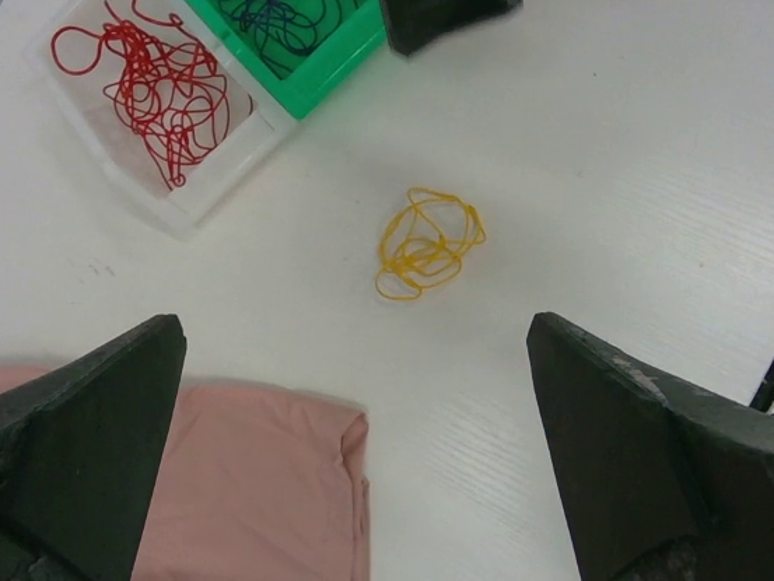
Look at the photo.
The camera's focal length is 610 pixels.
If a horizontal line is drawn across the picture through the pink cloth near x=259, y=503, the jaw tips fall above it.
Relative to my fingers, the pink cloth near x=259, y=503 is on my left.
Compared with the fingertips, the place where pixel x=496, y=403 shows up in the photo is lower.
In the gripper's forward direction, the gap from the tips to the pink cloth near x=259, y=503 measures 49 mm.
